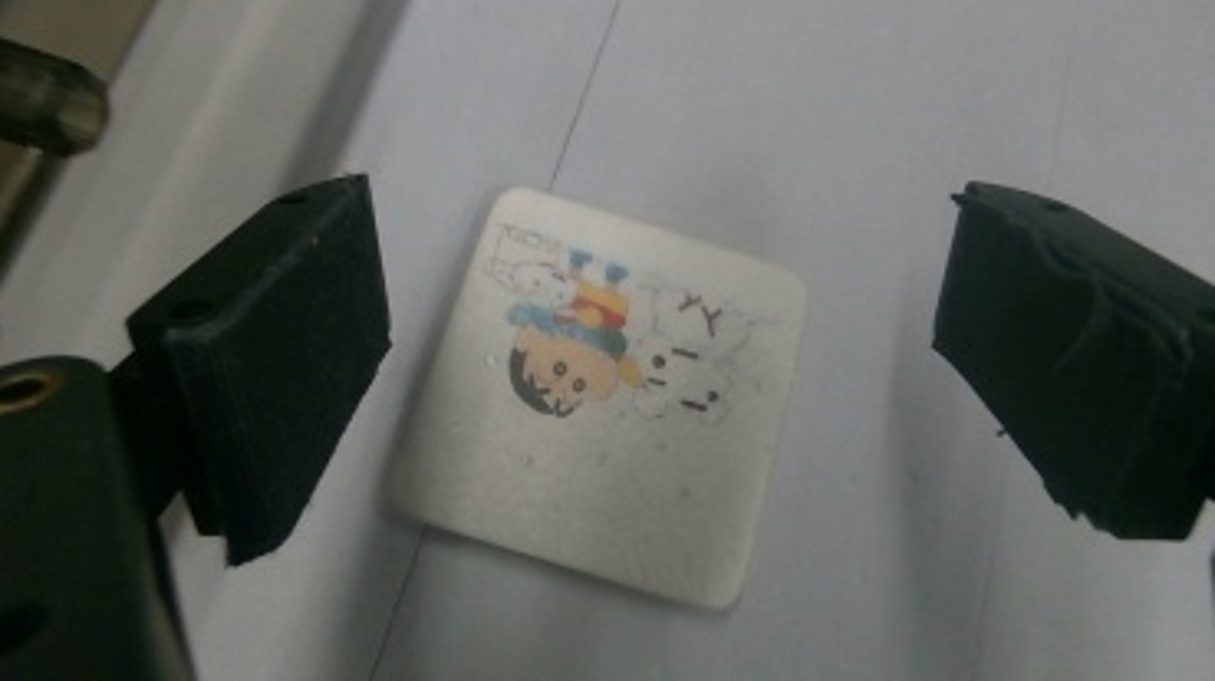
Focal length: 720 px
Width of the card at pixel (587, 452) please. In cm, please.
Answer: roughly 5.8 centimeters
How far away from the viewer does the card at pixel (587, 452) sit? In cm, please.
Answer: It's roughly 11.4 centimeters from the lens.
